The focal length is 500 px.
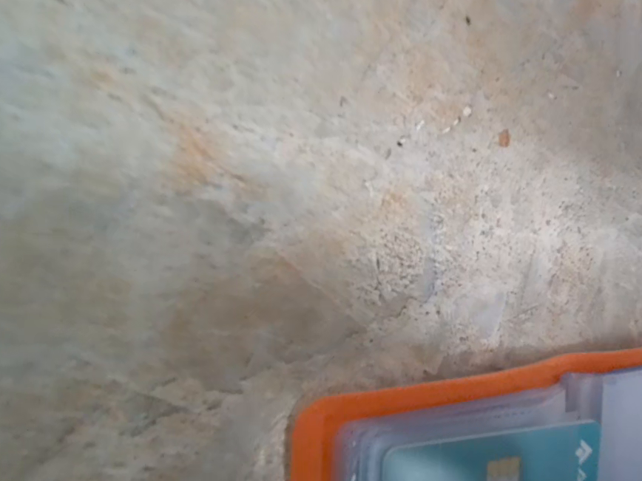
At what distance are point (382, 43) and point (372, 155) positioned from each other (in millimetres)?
20

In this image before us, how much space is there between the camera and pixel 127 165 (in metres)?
0.085

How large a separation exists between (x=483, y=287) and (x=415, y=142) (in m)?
0.036

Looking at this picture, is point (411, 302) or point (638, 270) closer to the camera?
point (411, 302)

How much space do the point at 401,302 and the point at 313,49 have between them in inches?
1.92

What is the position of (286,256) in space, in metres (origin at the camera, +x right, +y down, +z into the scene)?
(-0.005, 0.003, 0.094)

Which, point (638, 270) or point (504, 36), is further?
point (638, 270)

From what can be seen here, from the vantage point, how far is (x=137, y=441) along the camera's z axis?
86 millimetres

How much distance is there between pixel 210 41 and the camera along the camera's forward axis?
0.292ft

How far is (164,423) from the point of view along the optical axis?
0.087 metres

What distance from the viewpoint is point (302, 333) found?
0.315 ft

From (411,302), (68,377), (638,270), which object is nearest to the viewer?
(68,377)

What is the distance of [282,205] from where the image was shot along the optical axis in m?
0.094

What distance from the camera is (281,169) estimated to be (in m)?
0.094

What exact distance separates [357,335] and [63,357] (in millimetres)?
48

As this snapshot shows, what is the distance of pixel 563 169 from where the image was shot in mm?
122

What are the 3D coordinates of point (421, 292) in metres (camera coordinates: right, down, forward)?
(0.022, 0.011, 0.106)

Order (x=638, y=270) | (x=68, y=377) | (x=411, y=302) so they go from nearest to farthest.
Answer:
(x=68, y=377) → (x=411, y=302) → (x=638, y=270)

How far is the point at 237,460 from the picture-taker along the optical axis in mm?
92

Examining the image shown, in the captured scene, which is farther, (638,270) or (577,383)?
(638,270)

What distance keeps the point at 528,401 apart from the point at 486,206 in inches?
1.77

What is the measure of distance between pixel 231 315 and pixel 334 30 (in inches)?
2.04

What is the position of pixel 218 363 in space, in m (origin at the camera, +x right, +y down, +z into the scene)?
(-0.017, 0.020, 0.090)
